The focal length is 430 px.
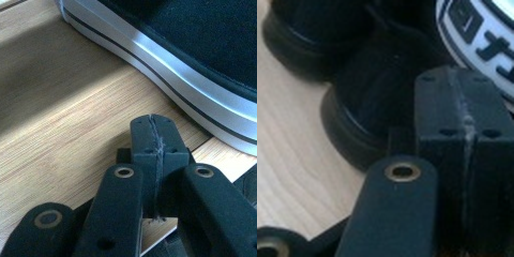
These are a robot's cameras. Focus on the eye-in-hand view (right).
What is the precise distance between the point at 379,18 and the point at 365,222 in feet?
0.541

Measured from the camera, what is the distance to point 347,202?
30.7cm

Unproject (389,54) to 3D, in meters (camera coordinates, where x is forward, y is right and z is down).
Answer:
(0.236, 0.002, -0.041)

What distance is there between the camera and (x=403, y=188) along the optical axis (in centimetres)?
7.1

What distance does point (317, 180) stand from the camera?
312mm

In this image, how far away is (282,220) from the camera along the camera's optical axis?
0.965ft

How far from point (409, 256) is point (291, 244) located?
0.016 meters

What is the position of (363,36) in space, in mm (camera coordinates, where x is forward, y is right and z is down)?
(315, -16, -68)

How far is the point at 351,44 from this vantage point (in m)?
0.316

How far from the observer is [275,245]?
0.061 meters

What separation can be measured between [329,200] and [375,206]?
0.802 ft

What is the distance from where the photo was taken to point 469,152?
3.23 inches

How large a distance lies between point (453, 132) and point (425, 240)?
0.097ft

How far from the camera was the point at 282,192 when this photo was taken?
0.303 metres

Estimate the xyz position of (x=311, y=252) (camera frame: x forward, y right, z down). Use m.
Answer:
(0.061, -0.010, 0.017)

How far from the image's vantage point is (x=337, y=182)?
1.026 feet
